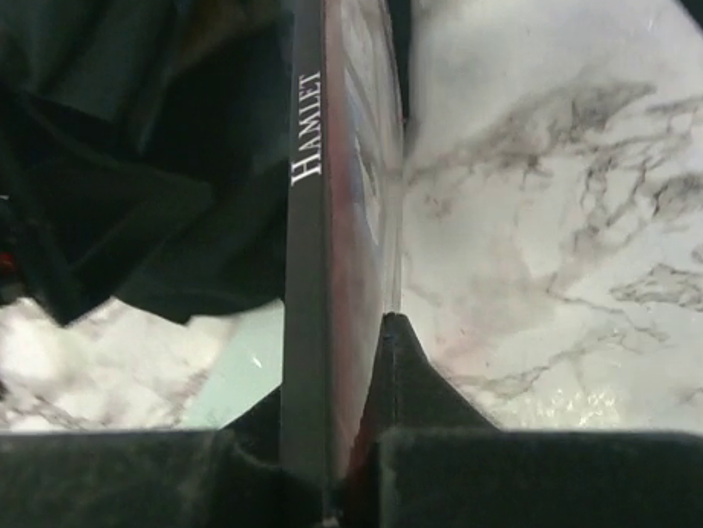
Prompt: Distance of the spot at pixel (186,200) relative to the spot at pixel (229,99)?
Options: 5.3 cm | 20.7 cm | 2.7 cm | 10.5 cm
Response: 10.5 cm

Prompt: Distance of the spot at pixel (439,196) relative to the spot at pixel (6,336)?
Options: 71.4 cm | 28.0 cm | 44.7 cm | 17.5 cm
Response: 44.7 cm

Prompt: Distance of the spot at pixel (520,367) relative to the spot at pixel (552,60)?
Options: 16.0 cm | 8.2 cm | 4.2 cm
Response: 16.0 cm

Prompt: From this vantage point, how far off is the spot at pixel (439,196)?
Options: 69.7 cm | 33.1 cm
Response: 33.1 cm

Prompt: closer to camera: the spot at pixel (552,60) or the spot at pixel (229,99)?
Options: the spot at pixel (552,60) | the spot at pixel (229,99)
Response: the spot at pixel (552,60)

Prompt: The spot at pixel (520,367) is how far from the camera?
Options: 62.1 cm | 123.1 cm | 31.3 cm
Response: 31.3 cm

